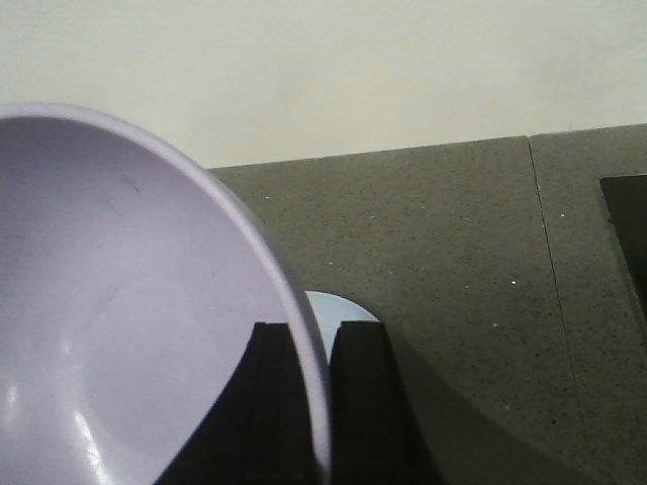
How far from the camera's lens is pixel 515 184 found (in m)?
0.57

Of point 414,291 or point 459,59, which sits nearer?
point 414,291

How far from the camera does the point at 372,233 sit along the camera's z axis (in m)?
0.57

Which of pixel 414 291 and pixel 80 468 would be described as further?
pixel 414 291

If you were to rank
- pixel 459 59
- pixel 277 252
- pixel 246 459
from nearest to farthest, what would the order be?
pixel 246 459 < pixel 277 252 < pixel 459 59

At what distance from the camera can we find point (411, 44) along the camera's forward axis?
1.928 ft

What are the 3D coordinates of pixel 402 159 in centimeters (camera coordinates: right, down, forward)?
(10.8, -9.2, 66.8)

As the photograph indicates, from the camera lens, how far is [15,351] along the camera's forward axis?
162 millimetres

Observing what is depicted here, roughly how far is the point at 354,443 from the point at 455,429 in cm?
1.6

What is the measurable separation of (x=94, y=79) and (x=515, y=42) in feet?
1.82

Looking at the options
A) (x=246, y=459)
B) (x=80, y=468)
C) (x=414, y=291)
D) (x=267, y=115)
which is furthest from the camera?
(x=267, y=115)

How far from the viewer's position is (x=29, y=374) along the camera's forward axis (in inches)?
6.41

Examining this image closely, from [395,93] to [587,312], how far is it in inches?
13.55

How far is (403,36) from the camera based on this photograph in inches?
22.96

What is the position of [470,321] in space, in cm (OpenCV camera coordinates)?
(13.2, 8.4, 44.7)

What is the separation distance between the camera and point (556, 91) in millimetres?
592

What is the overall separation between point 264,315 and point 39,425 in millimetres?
83

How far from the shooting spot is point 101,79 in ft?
2.32

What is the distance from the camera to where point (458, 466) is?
69 mm

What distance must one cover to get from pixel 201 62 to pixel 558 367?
54.2 cm

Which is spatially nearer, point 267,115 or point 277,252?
point 277,252

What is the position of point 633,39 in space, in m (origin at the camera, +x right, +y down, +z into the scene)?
(0.333, -0.202, 0.538)

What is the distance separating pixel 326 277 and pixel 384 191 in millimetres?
152
